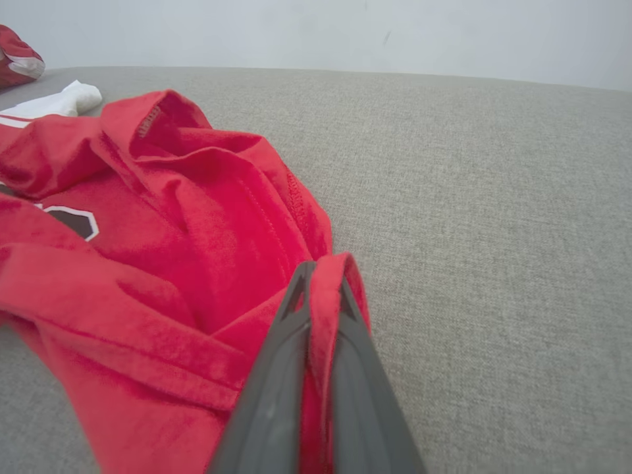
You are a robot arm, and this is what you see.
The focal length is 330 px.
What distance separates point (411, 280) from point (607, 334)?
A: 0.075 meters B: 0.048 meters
A: 0.075 meters
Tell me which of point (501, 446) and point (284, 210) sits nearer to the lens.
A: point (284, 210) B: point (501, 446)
B: point (501, 446)
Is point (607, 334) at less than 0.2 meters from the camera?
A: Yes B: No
A: Yes
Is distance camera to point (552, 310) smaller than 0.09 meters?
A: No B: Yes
A: No
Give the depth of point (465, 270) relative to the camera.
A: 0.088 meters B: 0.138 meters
B: 0.138 meters
